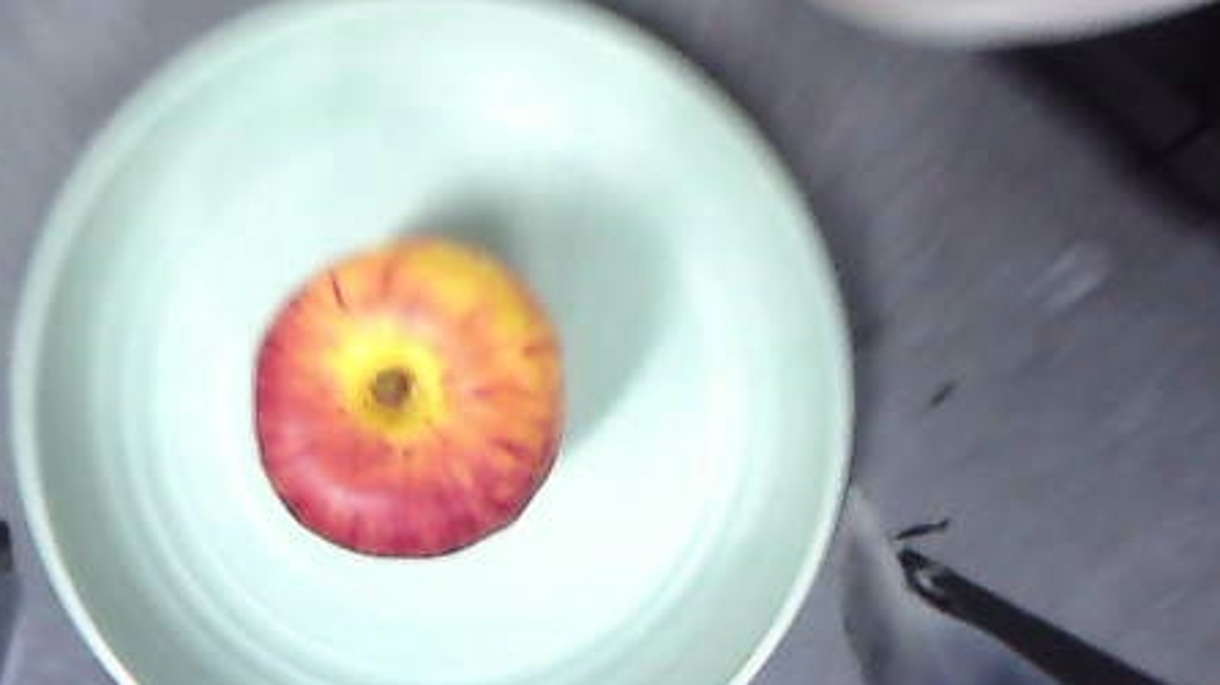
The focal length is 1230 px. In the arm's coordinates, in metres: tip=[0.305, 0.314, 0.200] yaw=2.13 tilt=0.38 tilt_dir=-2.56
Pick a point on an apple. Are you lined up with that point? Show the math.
Apple: at (410, 397)
Where the gripper would land: (441, 455)
Offset right in the picture ~ -0.006 m
Offset up in the picture ~ 0.012 m
Picture right, in the arm's axes = (cos(yaw), sin(yaw)) = (cos(2.13), sin(2.13)) = (-0.531, 0.848)
Picture up, in the arm's axes = (-sin(yaw), cos(yaw)) = (-0.848, -0.531)
Move = offset right * picture right + offset up * picture up = -0.006 * (-0.531, 0.848) + 0.012 * (-0.848, -0.531) = (-0.007, -0.011) m
Goal = tip + move = (0.305, 0.314) + (-0.007, -0.011) = (0.298, 0.303) m
Length of the move = sqrt((-0.007)**2 + (-0.011)**2) = 0.013 m
Lined up (within 0.02 m)? 0.013 < 0.02, so yes
